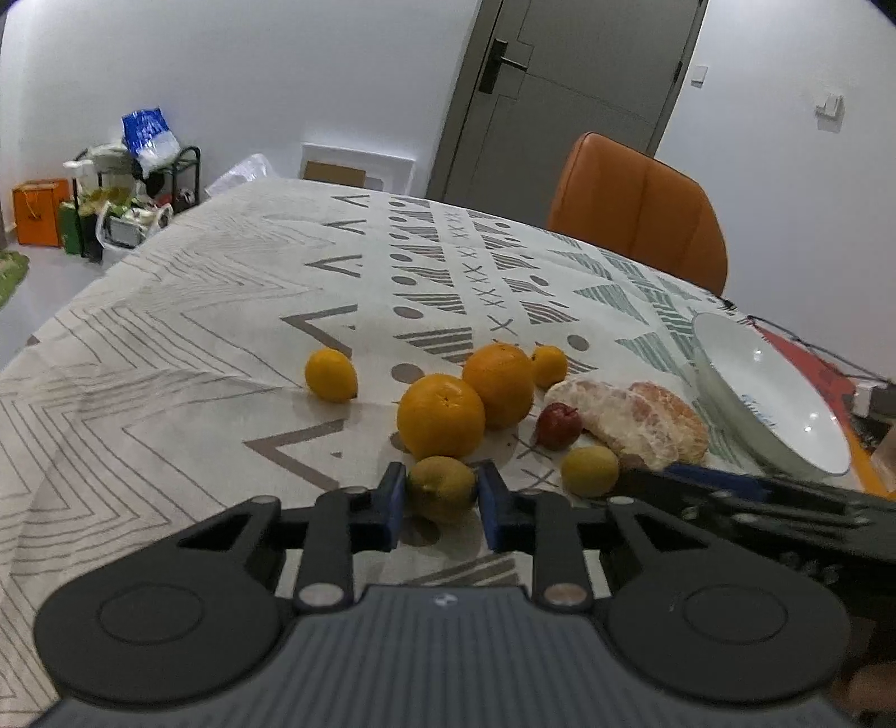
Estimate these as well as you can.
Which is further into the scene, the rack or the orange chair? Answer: That would be the rack.
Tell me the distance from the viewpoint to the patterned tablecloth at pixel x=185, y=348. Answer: 192 mm or so.
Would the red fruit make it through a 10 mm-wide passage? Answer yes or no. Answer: No.
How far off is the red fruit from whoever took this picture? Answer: It's about 204 mm away.
